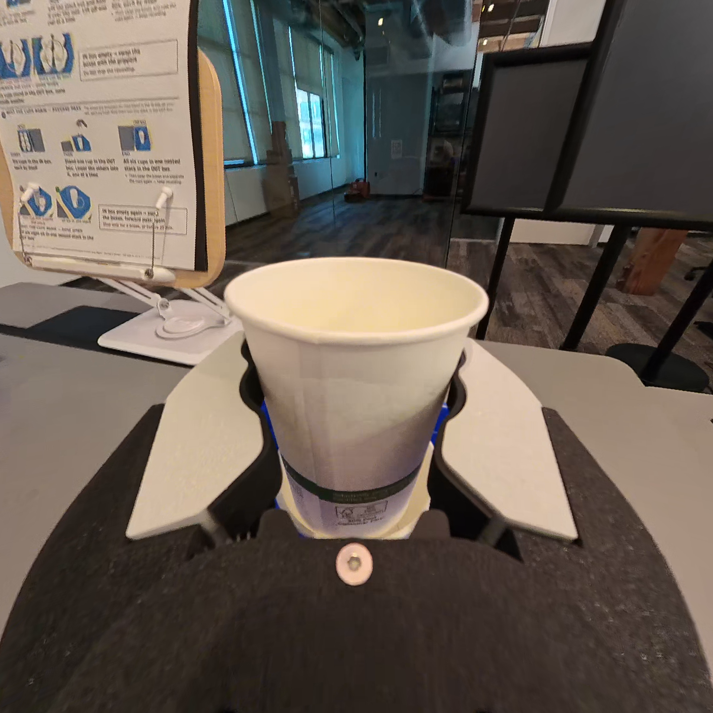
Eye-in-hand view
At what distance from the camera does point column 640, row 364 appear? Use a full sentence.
Looking through the camera, point column 640, row 364 is about 143.5 cm away.
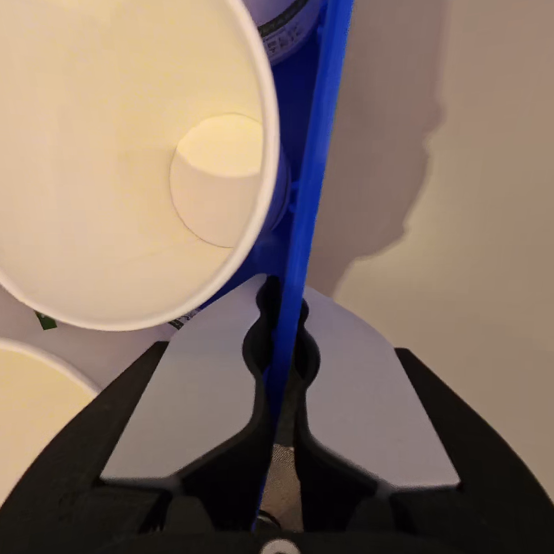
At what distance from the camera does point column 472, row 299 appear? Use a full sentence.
Looking through the camera, point column 472, row 299 is about 36.2 cm away.
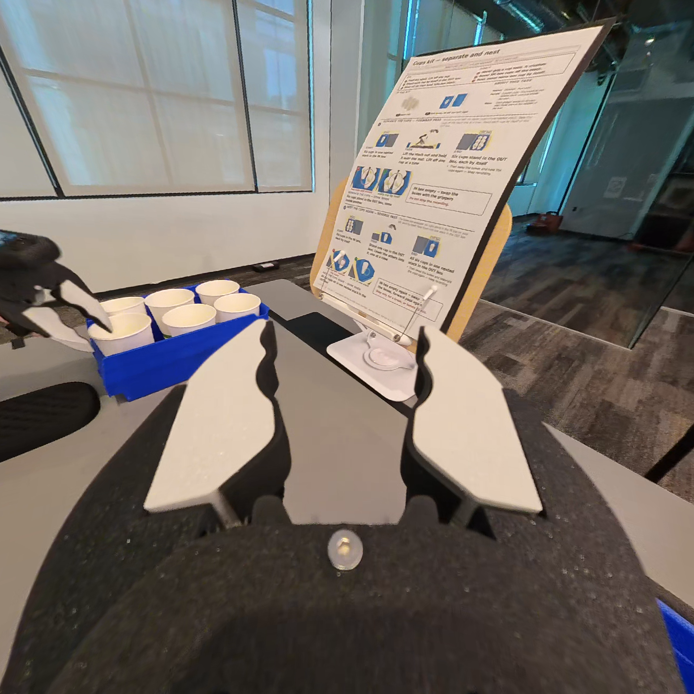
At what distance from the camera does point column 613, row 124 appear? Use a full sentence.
Looking through the camera, point column 613, row 124 is about 451.0 cm away.
